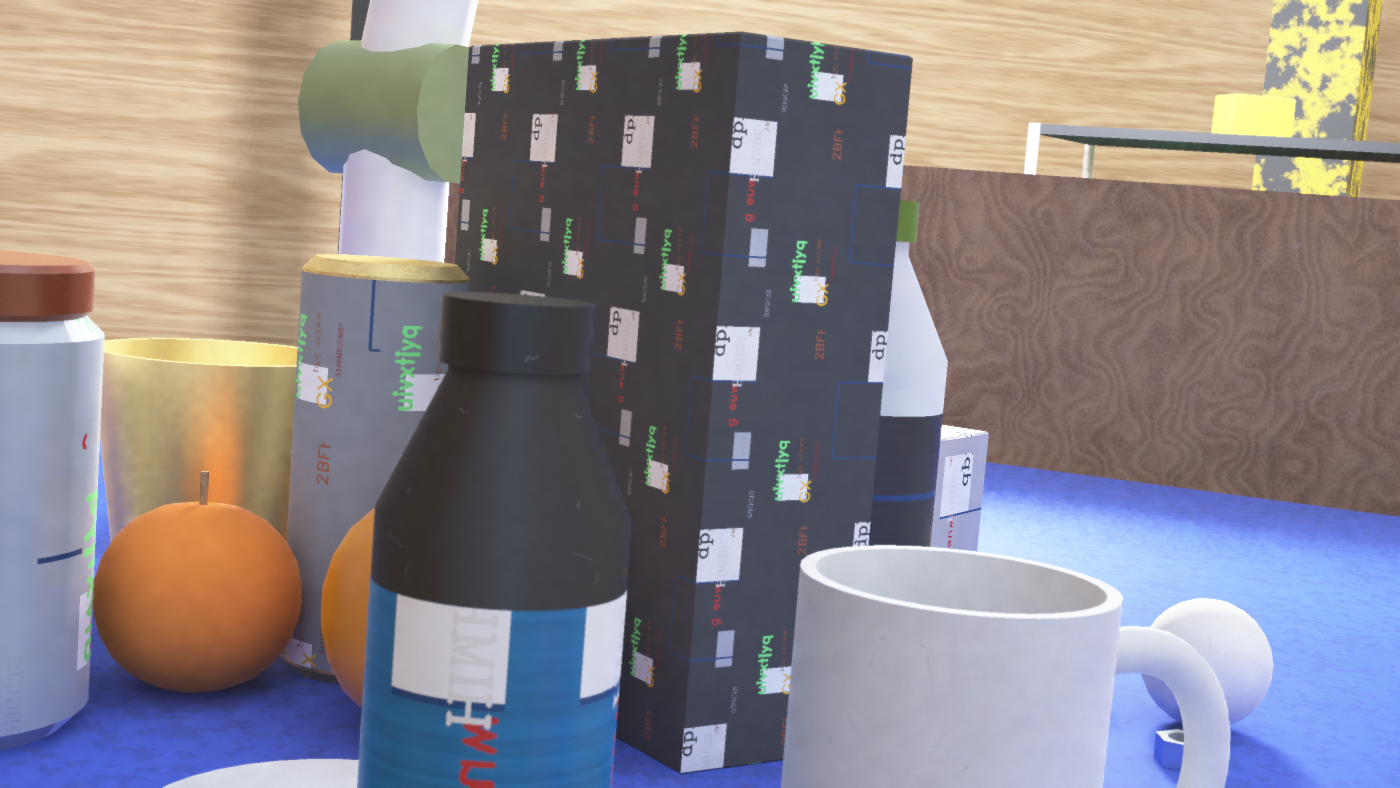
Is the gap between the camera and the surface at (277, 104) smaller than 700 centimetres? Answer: yes
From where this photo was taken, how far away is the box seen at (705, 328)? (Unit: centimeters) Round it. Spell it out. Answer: fifty centimetres
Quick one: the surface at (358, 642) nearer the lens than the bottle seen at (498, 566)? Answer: no
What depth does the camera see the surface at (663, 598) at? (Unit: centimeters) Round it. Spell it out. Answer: fifty-two centimetres
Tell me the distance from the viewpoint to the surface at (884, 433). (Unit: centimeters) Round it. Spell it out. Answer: fifty-six centimetres
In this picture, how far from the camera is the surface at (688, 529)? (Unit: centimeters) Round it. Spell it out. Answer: fifty centimetres
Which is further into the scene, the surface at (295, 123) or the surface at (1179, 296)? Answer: the surface at (295, 123)
